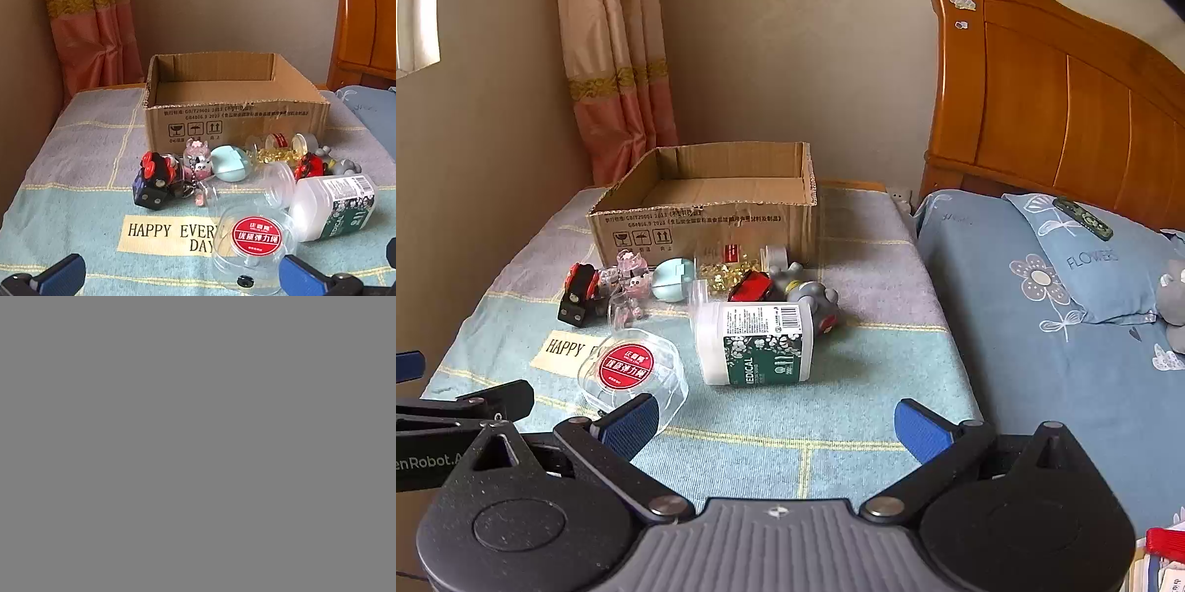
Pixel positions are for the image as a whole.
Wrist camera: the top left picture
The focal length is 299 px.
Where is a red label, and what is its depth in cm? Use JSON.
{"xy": [252, 250], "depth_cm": 23.8}
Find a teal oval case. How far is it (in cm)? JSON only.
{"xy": [228, 163], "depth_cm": 35.5}
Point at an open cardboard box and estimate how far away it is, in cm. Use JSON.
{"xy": [236, 114], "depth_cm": 36.1}
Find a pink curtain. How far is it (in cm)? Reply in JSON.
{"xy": [90, 7], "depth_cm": 64.1}
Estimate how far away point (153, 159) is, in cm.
32.1
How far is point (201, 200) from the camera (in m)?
0.332
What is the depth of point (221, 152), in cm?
37.0
